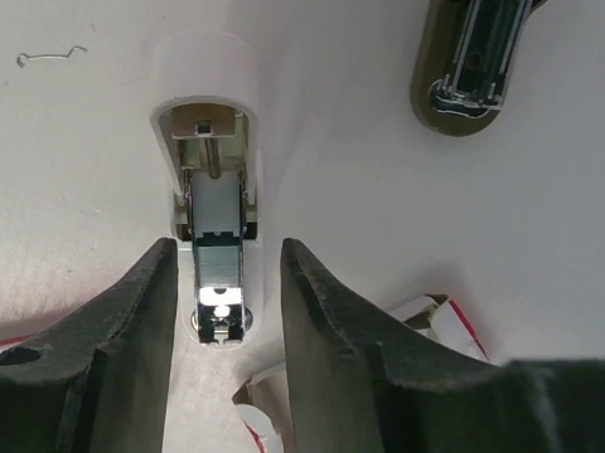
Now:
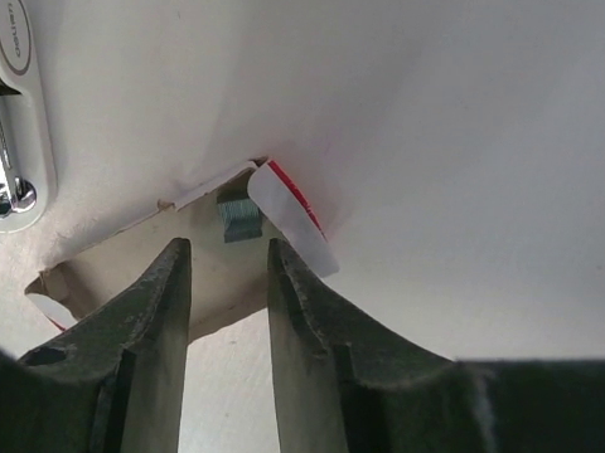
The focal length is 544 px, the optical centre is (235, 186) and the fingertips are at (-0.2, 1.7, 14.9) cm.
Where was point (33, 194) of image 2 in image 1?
[250, 318]
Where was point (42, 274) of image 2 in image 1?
[248, 387]
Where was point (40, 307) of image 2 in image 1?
[242, 415]
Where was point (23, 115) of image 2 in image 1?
[254, 254]
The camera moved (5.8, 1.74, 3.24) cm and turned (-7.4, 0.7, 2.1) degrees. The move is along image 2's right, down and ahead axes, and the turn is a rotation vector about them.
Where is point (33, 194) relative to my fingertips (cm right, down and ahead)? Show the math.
Same point in image 1: (250, 318)
Lens distortion: small
Without the rotation = (250, 318) rotated by (7.4, -0.7, -2.1) degrees = (247, 245)
Disparity in x = 247 − 33 = 214 px
Pixels from centre = 247 − 235 = 12 px
Depth = (focal length × move right − pixels from centre × move ahead) ÷ disparity = (544 × 5.8 − 12 × 3.24) ÷ 214 = (3155.2 − 38.88) ÷ 214 = 3116.32 ÷ 214 = 14.6 cm
Right of the camera = (x − centre x) × depth ÷ focal length = (33 − 235) × 14.6 ÷ 544 = -5.4 cm
Down from the camera = (y − centre y) × depth ÷ focal length = (194 − 186) × 14.6 ÷ 544 = 0.2 cm
From the fingertips = (right, down, depth) − fingertips = (-5.4, 0.2, 14.6) − (-0.2, 1.7, 14.9) = (-5.2, -1.5, -0.3) cm
Between the fingers? no
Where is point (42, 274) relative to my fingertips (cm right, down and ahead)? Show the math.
Same point in image 1: (248, 387)
Lens distortion: small
Without the rotation = (248, 387) rotated by (7.4, -0.7, -2.1) degrees = (247, 310)
Disparity in x = 247 − 42 = 205 px
Pixels from centre = 247 − 235 = 12 px
Depth = (focal length × move right − pixels from centre × move ahead) ÷ disparity = (544 × 5.8 − 12 × 3.24) ÷ 205 = (3155.2 − 38.88) ÷ 205 = 3116.32 ÷ 205 = 15.2 cm
Right of the camera = (x − centre x) × depth ÷ focal length = (42 − 235) × 15.2 ÷ 544 = -5.4 cm
Down from the camera = (y − centre y) × depth ÷ focal length = (274 − 186) × 15.2 ÷ 544 = 2.5 cm
From the fingertips = (right, down, depth) − fingertips = (-5.4, 2.5, 15.2) − (-0.2, 1.7, 14.9) = (-5.2, 0.8, 0.3) cm
Between the fingers? no
